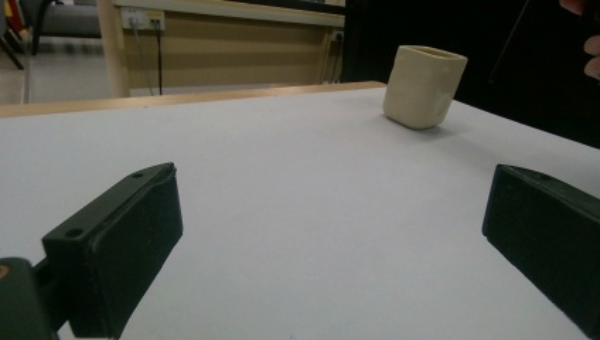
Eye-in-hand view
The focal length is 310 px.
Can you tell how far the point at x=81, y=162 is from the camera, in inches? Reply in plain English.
The z-distance from the camera to the point at x=81, y=162 is 10.6 in.

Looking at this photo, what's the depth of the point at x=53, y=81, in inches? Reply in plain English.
The z-distance from the camera to the point at x=53, y=81 is 89.6 in.

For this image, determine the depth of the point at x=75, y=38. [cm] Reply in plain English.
Measured from the camera, the point at x=75, y=38 is 342.4 cm away.

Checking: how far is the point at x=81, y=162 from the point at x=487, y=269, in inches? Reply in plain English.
The distance of the point at x=81, y=162 from the point at x=487, y=269 is about 13.7 in.

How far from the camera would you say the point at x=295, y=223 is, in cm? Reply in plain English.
Seen from the camera, the point at x=295, y=223 lies at a depth of 24.5 cm.

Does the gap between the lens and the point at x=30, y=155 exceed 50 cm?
nope

